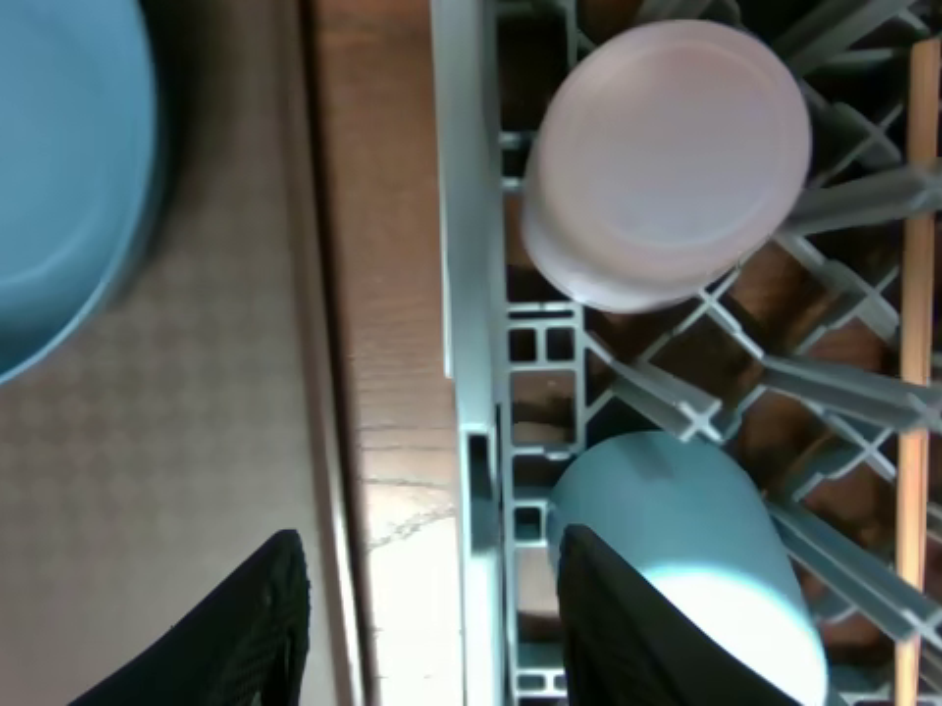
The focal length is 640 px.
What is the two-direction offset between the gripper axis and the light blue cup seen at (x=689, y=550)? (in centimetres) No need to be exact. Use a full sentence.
The in-plane displacement from the gripper axis to the light blue cup seen at (x=689, y=550) amounts to 7 centimetres right and 4 centimetres down.
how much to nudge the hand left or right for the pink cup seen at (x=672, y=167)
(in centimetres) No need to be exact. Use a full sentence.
For the fingers to line up with the pink cup seen at (x=672, y=167), the hand should shift 6 centimetres right.
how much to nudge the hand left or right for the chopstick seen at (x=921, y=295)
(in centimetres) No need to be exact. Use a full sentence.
For the fingers to line up with the chopstick seen at (x=921, y=295), the hand should shift 17 centimetres right.
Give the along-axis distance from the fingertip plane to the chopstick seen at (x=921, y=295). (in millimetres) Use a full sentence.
The axial distance from the jaws to the chopstick seen at (x=921, y=295) is 128 millimetres.
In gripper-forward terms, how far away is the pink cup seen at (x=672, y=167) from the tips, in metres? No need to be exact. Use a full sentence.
The fingertips would draw even with the pink cup seen at (x=672, y=167) after a forward move of 0.07 metres.
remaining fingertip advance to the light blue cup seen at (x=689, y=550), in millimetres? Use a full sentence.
The approach-axis offset between the TCP and the light blue cup seen at (x=689, y=550) is 55 millimetres.
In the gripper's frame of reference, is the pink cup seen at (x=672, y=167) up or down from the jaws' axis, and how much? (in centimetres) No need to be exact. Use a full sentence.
The up/down offset of the pink cup seen at (x=672, y=167) from the tool axis, in the gripper's own frame, is 5 centimetres up.
